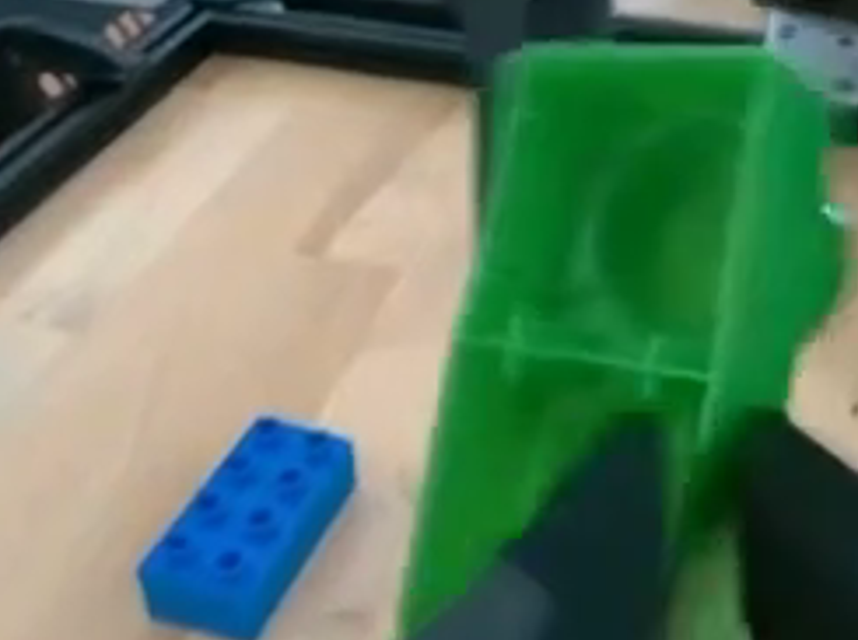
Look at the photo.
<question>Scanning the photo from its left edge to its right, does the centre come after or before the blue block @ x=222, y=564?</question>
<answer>After.</answer>
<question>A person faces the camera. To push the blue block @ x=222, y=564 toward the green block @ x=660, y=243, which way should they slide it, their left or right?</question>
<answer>Left.</answer>
